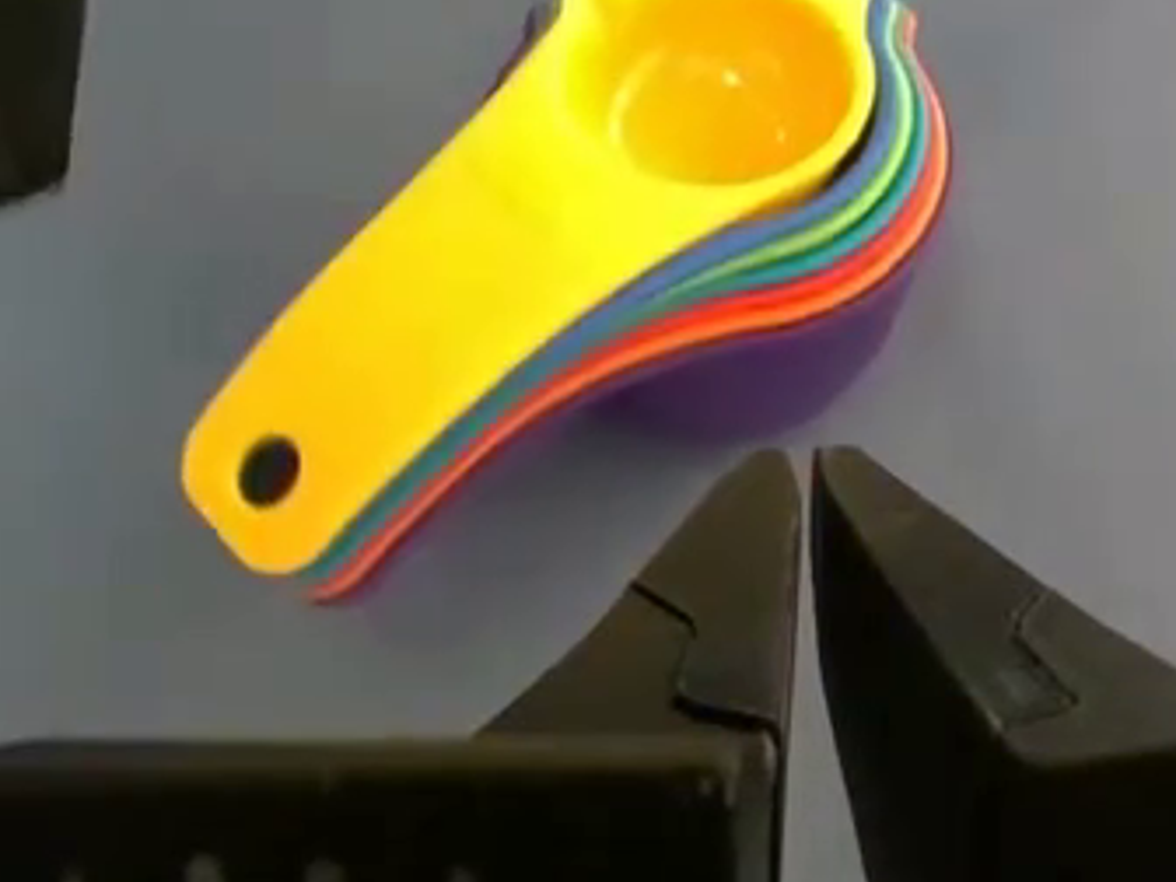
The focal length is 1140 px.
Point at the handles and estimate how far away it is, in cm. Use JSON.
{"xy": [320, 456], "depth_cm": 17.1}
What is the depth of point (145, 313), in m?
0.24
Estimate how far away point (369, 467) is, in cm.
17.0
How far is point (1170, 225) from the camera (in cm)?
26.5
